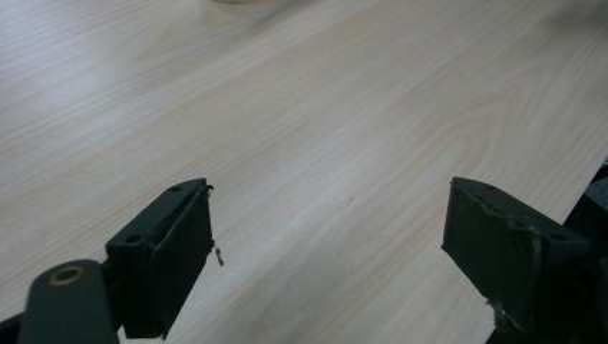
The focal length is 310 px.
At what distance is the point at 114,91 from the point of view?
7.26 inches

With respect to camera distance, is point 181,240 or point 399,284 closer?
point 181,240

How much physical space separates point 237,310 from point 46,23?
0.773 feet

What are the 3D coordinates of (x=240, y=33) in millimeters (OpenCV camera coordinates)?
(-46, -99, 222)

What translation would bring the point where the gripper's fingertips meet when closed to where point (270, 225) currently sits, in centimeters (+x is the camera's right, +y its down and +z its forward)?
(-2.5, 1.8, 3.3)

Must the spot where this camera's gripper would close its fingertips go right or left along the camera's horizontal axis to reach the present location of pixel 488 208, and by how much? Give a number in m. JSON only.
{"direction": "right", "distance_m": 0.035}

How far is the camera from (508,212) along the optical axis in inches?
2.78

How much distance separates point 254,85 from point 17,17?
0.577 ft

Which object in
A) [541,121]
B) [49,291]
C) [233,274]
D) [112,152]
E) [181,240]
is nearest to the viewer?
[49,291]

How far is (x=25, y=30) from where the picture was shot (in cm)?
20.8

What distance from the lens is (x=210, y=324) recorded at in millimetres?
122

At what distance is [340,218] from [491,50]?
18.8 cm

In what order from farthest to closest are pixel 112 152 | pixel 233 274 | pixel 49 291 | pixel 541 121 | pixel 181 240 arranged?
pixel 541 121
pixel 112 152
pixel 233 274
pixel 181 240
pixel 49 291

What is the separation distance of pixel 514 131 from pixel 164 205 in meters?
0.20

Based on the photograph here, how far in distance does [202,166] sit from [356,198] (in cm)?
8.0

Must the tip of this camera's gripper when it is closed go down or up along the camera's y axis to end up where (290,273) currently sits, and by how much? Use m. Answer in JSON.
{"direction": "down", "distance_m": 0.036}

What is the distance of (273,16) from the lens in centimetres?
23.7

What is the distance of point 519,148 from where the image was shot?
0.605 ft

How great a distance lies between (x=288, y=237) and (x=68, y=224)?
100 millimetres

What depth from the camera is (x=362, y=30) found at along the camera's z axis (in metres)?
0.23

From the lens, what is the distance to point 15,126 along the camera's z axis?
16.5cm

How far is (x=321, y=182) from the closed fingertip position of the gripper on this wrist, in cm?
4.7

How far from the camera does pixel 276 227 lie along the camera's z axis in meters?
0.15

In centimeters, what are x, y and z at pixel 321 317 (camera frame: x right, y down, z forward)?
(0.7, 5.9, 12.7)

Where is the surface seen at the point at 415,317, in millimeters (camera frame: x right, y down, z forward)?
(47, 61, 130)

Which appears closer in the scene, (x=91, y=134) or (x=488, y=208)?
(x=488, y=208)

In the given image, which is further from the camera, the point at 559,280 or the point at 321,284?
the point at 321,284
